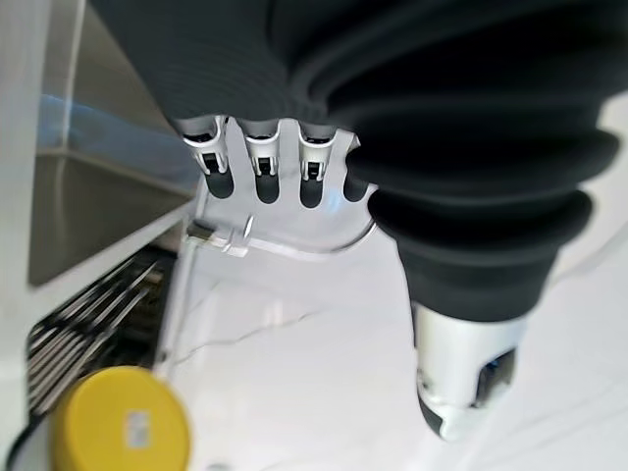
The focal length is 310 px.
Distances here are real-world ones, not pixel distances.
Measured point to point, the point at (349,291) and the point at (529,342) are 44.5 cm apart.
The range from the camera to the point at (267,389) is 78.8 cm.
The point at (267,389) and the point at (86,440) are 47.8 cm apart.
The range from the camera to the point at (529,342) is 72.2 cm.
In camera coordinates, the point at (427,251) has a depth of 6.2 cm.
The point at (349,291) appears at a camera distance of 71.5 cm.
